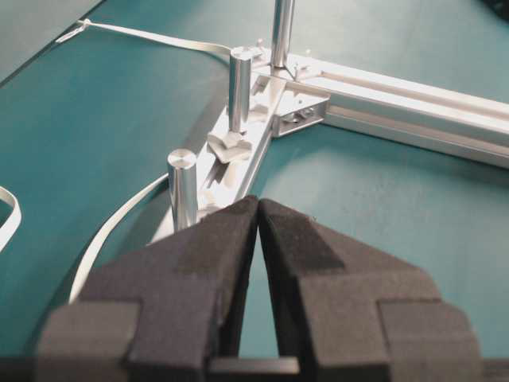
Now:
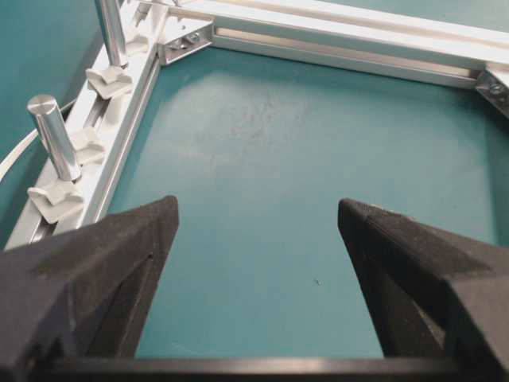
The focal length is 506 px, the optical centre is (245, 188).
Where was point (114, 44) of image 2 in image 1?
[238, 109]
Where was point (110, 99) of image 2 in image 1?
[228, 163]
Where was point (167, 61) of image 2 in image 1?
[279, 133]
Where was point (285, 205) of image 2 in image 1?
hidden
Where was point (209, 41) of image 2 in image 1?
[321, 118]
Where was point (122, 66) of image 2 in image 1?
[241, 133]
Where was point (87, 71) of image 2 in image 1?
[209, 134]
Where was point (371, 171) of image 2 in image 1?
[491, 267]
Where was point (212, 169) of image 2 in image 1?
hidden
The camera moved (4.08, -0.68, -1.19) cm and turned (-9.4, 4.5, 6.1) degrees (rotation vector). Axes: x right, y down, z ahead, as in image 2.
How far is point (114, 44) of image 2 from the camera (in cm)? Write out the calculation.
In image 1: (238, 109)
Lens distortion: small
Corrected for the turn = (238, 109) rotated by (9.4, -4.5, -6.1) degrees = (184, 24)
Shift in x = 184 - 114 = 70 px
Pixels from centre = 184 - 245 = -61 px
Depth = (focal length × move right - pixels from centre × move ahead) / shift = (506 × 4.08 - (-61) × (-1.19)) / 70 = (2064.48 - 72.59) / 70 = 1991.89 / 70 = 28.5 cm
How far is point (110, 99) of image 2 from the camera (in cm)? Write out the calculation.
In image 1: (228, 163)
Lens distortion: small
Corrected for the turn = (228, 163) rotated by (9.4, -4.5, -6.1) degrees = (180, 82)
Shift in x = 180 - 110 = 70 px
Pixels from centre = 180 - 245 = -65 px
Depth = (focal length × move right - pixels from centre × move ahead) / shift = (506 × 4.08 - (-65) × (-1.19)) / 70 = (2064.48 - 77.35) / 70 = 1987.13 / 70 = 28.4 cm
